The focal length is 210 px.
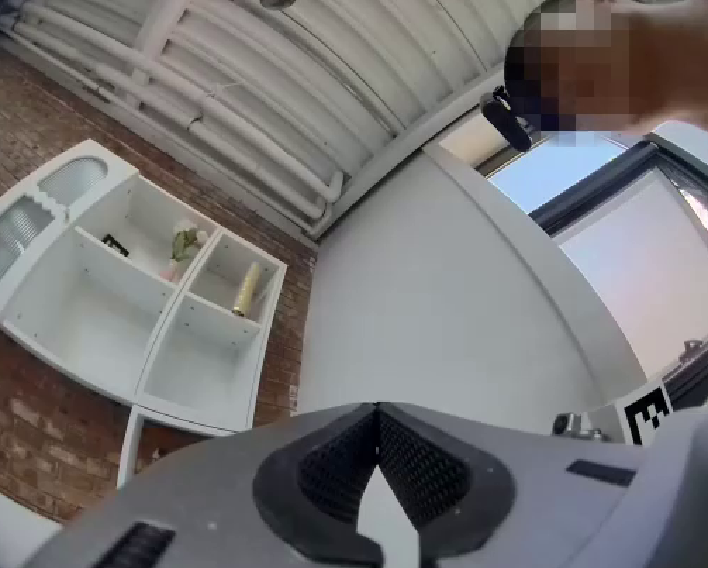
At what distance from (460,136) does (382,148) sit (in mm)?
586

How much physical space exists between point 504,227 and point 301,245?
137.4cm

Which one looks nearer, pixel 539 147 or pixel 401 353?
pixel 401 353

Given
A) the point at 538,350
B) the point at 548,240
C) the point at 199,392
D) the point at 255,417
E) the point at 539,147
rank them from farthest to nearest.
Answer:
the point at 539,147, the point at 255,417, the point at 199,392, the point at 548,240, the point at 538,350

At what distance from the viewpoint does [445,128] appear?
45.97 inches

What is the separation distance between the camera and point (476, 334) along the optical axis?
1.610 feet

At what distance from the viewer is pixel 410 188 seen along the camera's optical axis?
1164 millimetres

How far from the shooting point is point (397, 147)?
126.7 centimetres

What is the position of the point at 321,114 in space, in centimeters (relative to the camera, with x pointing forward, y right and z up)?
(128.9, -25.1, 119.4)

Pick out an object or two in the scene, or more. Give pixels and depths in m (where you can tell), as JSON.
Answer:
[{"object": "yellow roll", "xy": [249, 288], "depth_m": 0.713}, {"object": "shelf", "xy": [135, 300]}]

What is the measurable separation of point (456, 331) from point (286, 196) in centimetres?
124.9

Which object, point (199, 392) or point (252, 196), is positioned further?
point (252, 196)

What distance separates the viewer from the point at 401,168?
141.1cm

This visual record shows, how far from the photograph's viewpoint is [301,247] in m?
1.613

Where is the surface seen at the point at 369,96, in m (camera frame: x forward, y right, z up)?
(1.184, 0.077, 1.278)

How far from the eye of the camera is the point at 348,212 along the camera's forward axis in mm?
1721

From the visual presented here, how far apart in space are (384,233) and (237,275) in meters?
0.756

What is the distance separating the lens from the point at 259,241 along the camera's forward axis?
1.331m
